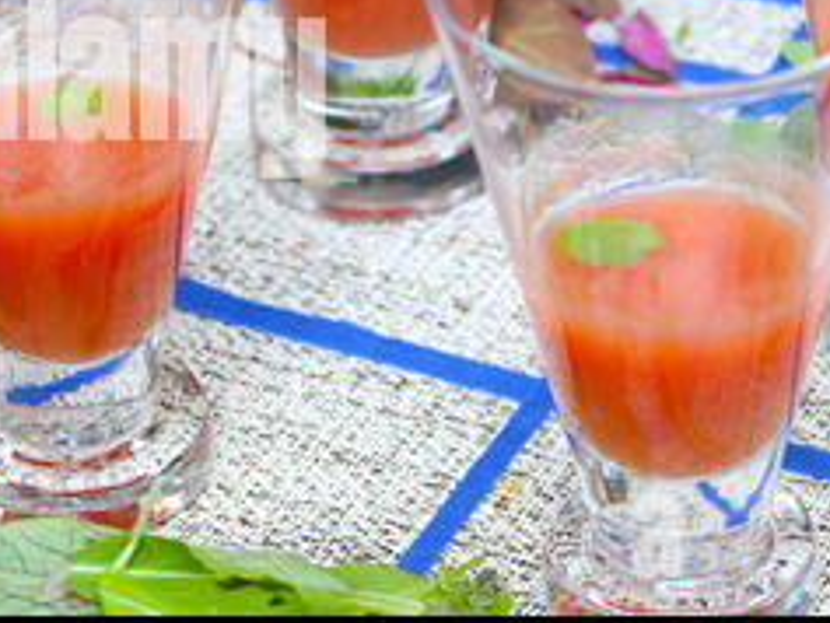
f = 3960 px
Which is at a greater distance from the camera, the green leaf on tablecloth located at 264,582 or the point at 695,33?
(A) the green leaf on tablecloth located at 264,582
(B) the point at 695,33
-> (B) the point at 695,33
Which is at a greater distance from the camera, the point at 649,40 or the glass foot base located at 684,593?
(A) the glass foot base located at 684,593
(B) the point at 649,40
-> (B) the point at 649,40
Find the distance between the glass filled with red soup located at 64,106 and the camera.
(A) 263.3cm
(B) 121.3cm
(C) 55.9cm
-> (C) 55.9cm
